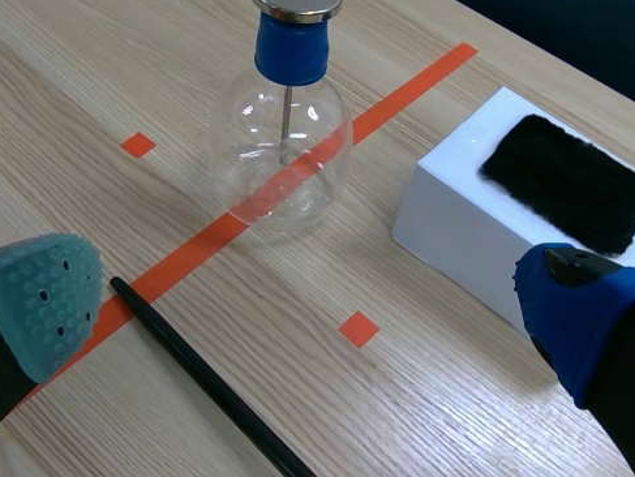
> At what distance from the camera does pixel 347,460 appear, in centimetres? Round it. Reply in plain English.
Along the camera's viewing axis, pixel 347,460 is 28 cm out.
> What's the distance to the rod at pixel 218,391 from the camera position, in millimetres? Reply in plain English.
The distance between the lens and the rod at pixel 218,391 is 283 mm.
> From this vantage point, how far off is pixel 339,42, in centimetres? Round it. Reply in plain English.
Pixel 339,42 has a depth from the camera of 49 cm.
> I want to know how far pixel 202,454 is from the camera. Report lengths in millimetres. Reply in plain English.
Seen from the camera, pixel 202,454 lies at a depth of 277 mm.
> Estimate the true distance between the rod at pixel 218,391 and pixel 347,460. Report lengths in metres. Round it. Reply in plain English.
Taking depth into account, the rod at pixel 218,391 and pixel 347,460 are 0.08 m apart.
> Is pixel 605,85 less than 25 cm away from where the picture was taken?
No
